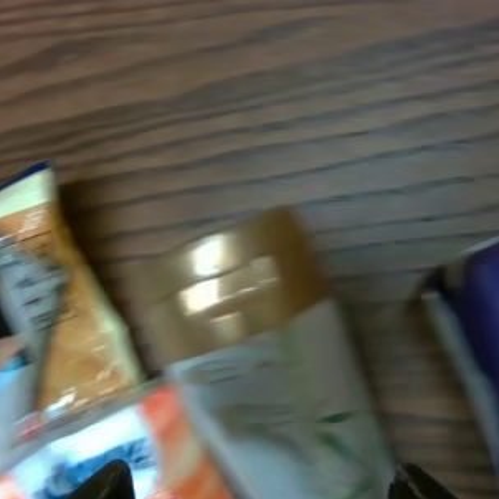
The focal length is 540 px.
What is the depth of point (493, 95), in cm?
16.2
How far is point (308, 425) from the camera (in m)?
0.12
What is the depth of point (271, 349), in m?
0.12
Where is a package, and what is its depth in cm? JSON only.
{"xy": [242, 316], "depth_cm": 12.1}
